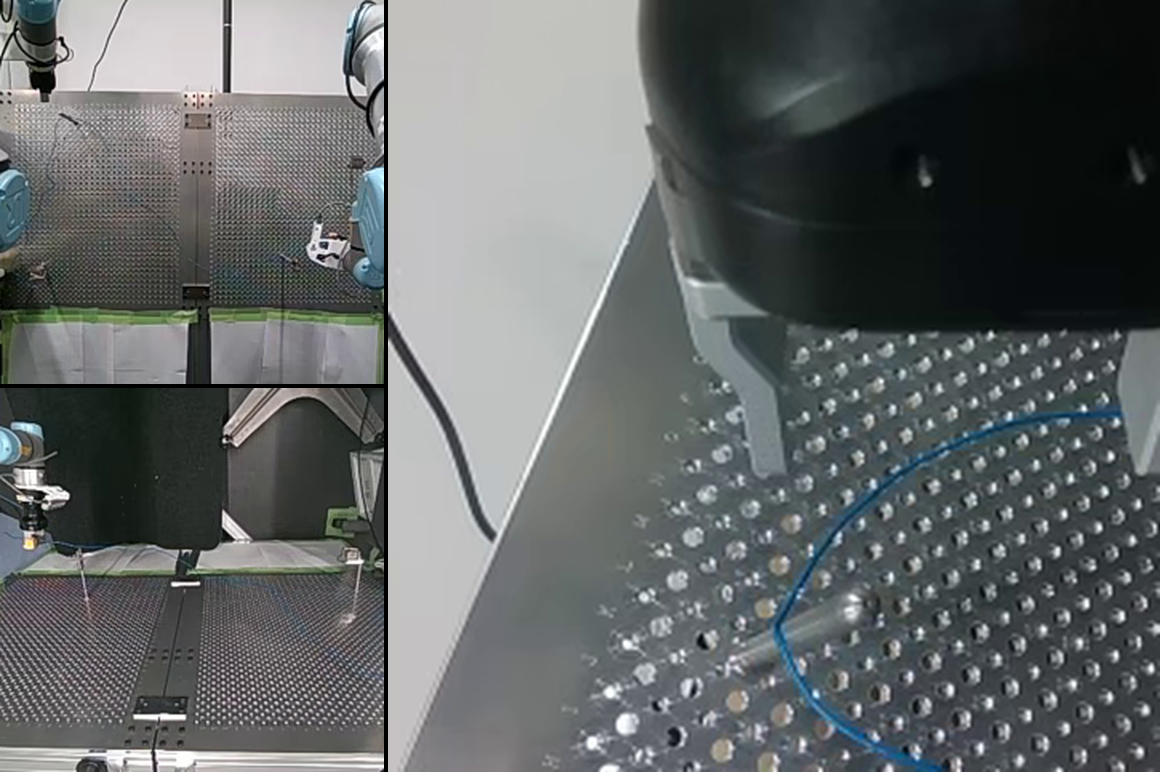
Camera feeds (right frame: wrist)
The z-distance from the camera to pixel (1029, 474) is 479 millimetres.
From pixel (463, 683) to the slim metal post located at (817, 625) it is 143 millimetres.
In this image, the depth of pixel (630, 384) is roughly 447 millimetres.
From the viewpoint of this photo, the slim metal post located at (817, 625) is 430 millimetres away.
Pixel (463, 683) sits 393 millimetres from the camera.
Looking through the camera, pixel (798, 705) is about 417 millimetres away.
